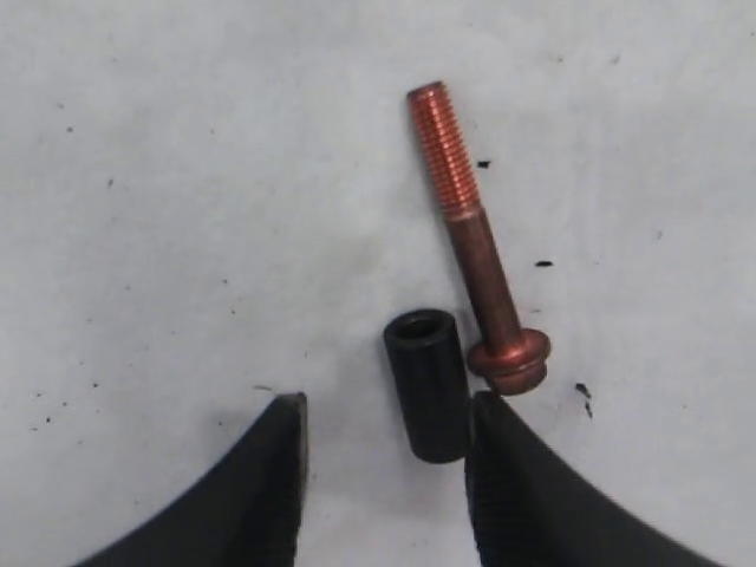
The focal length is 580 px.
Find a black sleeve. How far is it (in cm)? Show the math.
Position in the image: (428, 383)
Opposite edges: (415, 311), (446, 461)
Span in pixels = sqrt((446 - 415)**2 + (461 - 311)**2) = 153 px
Actual span ~ 4.0 cm
Distance from the camera = focal length * actual span / span in pixels = 580 * 4.0 / 153 = 15.2 cm
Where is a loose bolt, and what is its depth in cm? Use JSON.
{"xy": [471, 230], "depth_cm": 13.3}
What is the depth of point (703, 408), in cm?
17.0
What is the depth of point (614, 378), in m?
0.163
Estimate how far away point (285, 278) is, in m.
0.144
